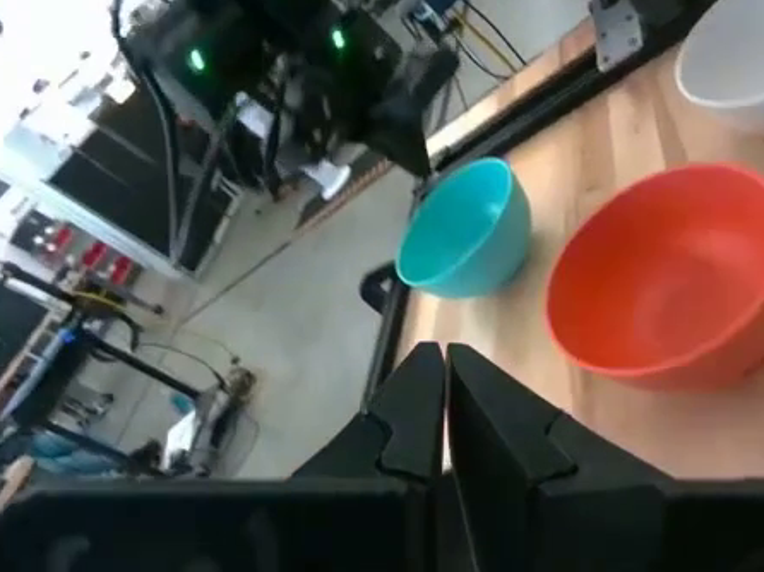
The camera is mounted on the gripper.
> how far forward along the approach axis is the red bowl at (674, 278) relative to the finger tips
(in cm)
26.2 cm
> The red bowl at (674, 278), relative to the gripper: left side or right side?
right
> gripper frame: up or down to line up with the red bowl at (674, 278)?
down
